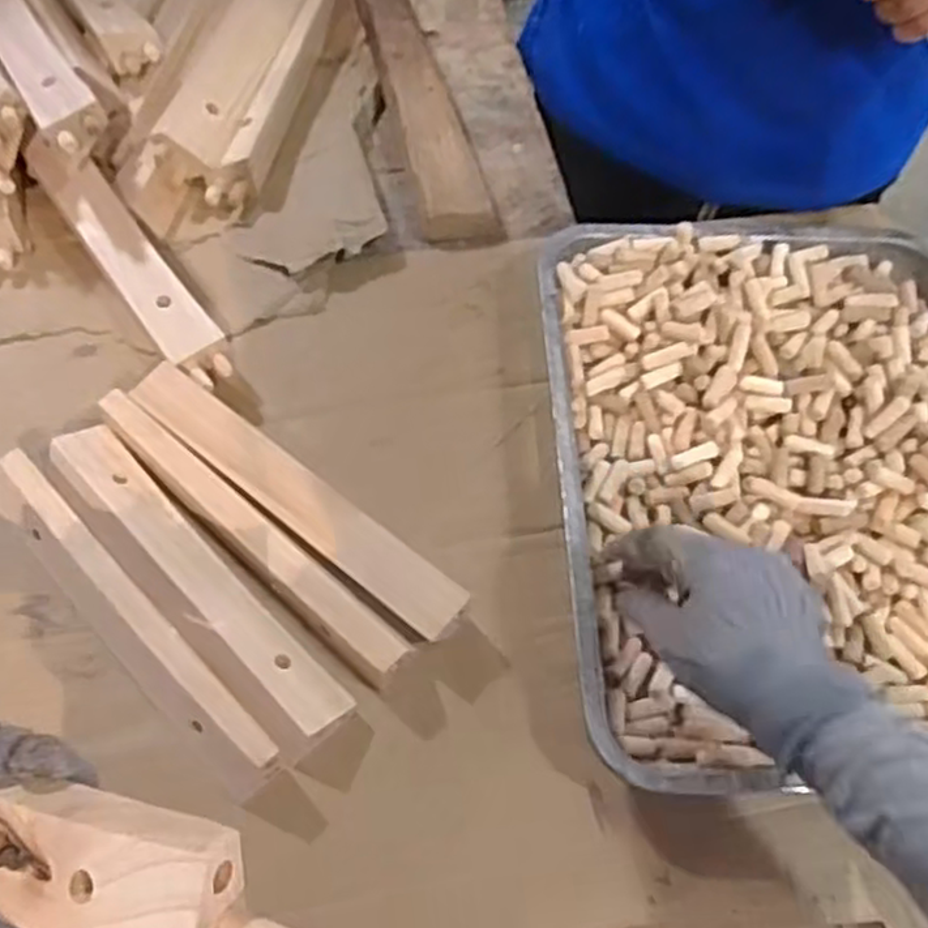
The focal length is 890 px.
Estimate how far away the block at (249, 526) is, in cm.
54.0
